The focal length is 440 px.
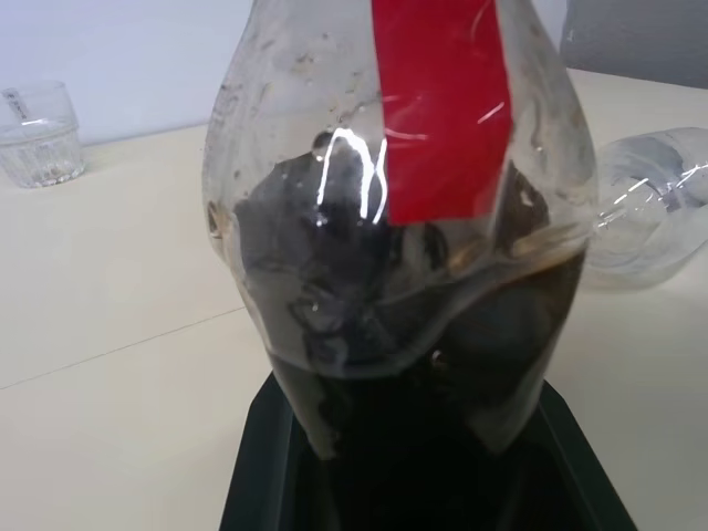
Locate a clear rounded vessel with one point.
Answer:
(647, 216)

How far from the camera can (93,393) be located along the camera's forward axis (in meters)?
0.188

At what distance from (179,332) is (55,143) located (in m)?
0.301

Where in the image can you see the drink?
[422, 333]

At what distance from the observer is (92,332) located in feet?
0.728

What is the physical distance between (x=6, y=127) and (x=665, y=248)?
526 mm

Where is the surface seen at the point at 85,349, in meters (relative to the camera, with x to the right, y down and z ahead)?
(-0.133, 0.040, 0.211)

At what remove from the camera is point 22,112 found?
0.413 meters

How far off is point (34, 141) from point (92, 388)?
31.0 centimetres

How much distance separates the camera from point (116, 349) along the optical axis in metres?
0.211

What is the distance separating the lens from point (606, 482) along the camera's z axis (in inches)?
2.40

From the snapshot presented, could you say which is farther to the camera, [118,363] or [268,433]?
[118,363]

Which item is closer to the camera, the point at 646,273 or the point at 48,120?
the point at 646,273

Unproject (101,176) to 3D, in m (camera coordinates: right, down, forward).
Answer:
(-0.247, -0.088, 0.417)

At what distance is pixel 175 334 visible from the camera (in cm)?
21.6

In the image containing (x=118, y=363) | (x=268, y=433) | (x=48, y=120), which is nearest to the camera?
(x=268, y=433)

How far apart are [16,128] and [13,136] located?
0.017 meters

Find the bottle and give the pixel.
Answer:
[398, 222]

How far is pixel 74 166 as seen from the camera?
0.413 meters

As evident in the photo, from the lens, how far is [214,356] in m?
0.202
